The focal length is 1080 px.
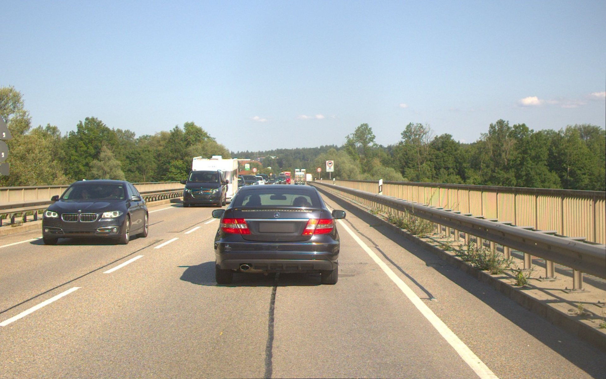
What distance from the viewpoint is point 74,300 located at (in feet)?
45.2

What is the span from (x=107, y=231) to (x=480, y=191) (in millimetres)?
9119

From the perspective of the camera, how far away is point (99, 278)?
1665cm

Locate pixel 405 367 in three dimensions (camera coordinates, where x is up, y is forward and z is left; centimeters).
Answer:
(-148, 884, -85)

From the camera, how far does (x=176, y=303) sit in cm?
1339

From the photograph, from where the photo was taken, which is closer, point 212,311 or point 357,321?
point 357,321

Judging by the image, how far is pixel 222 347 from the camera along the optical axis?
9.98 metres

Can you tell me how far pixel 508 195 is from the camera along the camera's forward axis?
22692 mm

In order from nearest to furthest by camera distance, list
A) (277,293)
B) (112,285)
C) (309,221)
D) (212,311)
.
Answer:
(212,311)
(309,221)
(277,293)
(112,285)

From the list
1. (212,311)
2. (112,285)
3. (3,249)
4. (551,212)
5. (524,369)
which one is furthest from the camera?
(3,249)

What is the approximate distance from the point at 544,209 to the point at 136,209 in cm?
938

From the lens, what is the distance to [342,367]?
29.2ft

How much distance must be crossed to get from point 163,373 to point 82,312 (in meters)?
4.17

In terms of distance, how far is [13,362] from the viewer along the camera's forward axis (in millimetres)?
9162

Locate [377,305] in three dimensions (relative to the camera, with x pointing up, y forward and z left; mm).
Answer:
(-1446, 13106, -930)

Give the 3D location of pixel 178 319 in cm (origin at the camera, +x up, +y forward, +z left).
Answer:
(-148, 1202, 136)

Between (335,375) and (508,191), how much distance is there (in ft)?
48.6

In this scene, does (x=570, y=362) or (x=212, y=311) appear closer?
(x=570, y=362)

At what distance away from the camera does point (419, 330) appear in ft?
36.0

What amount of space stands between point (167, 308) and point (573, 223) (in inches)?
287

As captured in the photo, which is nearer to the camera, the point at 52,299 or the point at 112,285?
the point at 52,299

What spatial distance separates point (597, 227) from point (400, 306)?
14.0 feet

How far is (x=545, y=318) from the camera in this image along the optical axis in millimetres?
11462
